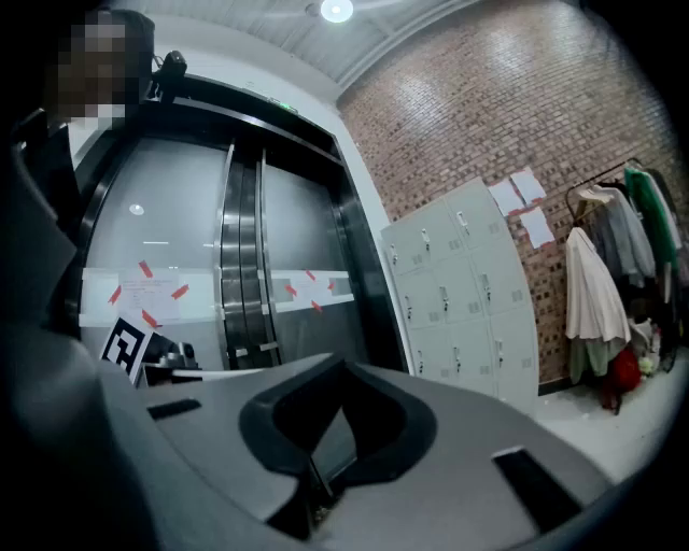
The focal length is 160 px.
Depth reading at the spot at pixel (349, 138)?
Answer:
2.19 metres.
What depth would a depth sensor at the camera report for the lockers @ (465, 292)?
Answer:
0.95 metres.
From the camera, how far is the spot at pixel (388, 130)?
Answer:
1.78 metres.
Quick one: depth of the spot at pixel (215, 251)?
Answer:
0.69 metres.
